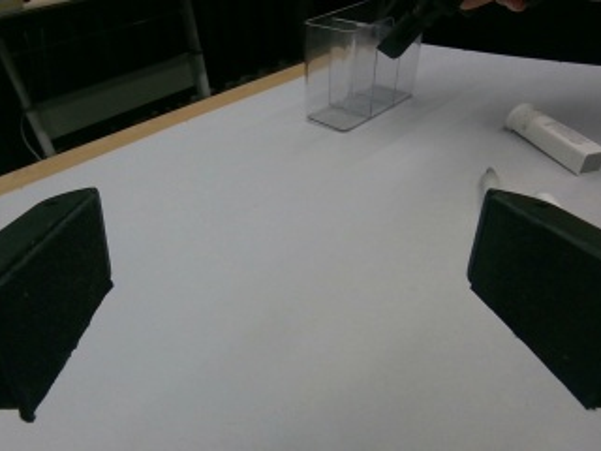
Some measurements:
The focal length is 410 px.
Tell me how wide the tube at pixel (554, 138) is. Roughly 2.8 centimetres.
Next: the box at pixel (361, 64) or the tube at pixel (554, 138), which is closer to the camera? The tube.
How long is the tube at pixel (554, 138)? Roughly 9.0 centimetres.
